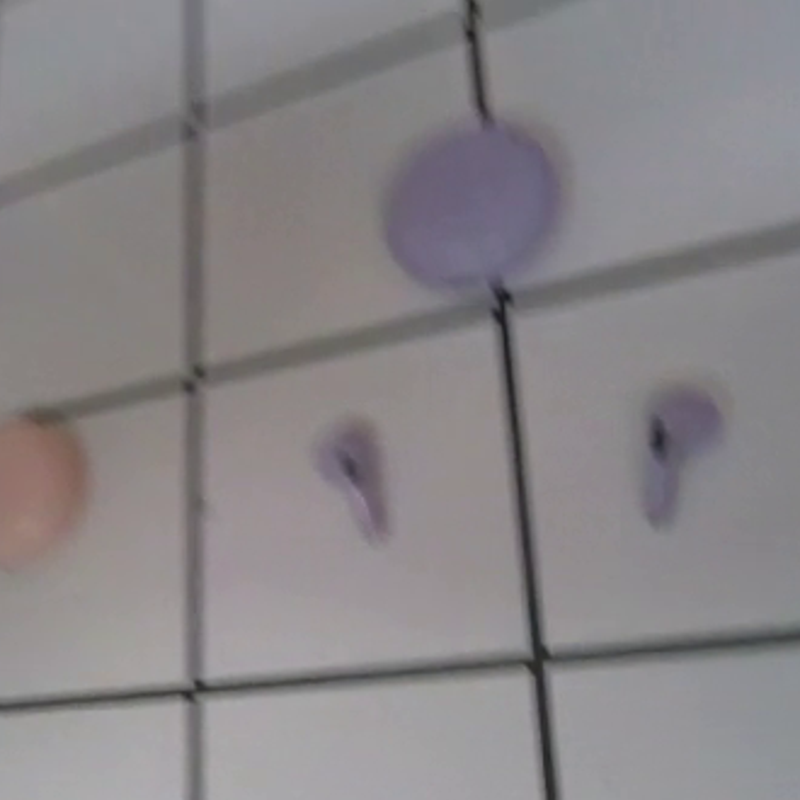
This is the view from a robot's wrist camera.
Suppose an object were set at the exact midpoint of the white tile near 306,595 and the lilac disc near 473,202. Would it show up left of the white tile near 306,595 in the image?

No.

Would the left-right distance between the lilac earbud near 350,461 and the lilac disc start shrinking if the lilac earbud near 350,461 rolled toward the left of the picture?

No.

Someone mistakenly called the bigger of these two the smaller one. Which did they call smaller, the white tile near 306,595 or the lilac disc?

The white tile.

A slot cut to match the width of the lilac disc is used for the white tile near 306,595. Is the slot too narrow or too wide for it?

Too narrow.

